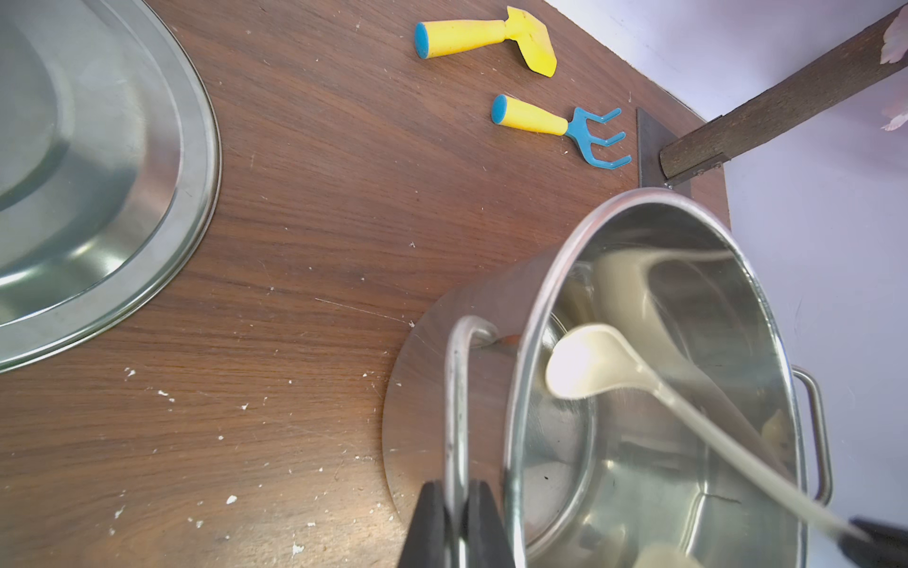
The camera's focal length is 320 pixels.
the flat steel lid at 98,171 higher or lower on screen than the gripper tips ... Higher.
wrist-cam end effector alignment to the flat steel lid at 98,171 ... Left 218 millimeters, then up 69 millimeters.
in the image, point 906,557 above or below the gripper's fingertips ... Below.
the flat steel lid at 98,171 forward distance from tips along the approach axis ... 147 millimeters.
